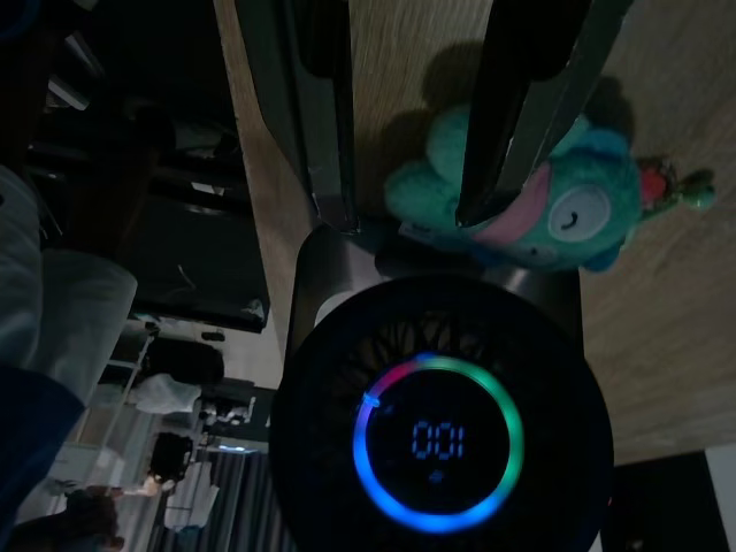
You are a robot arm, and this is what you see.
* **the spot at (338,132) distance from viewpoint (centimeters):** 7.3
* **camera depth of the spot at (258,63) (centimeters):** 6.5
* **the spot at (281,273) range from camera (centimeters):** 32.8
